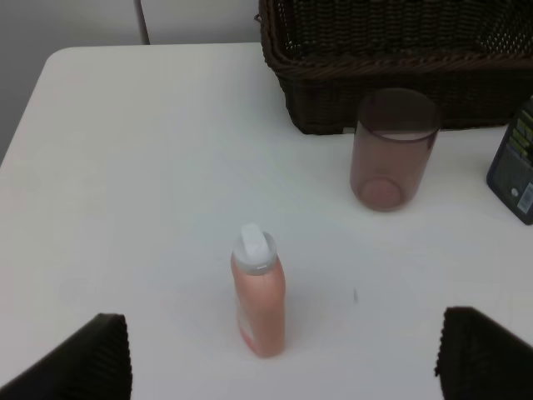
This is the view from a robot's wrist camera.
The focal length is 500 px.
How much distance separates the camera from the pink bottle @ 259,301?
0.32m

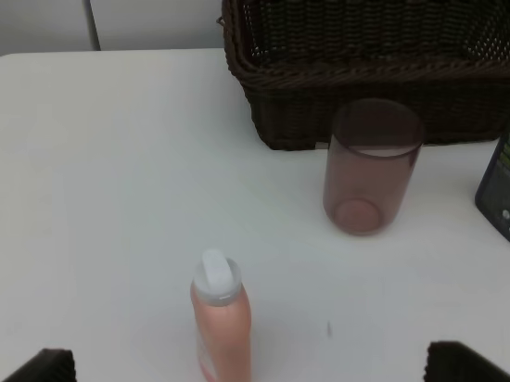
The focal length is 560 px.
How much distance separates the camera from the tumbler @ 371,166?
0.40m

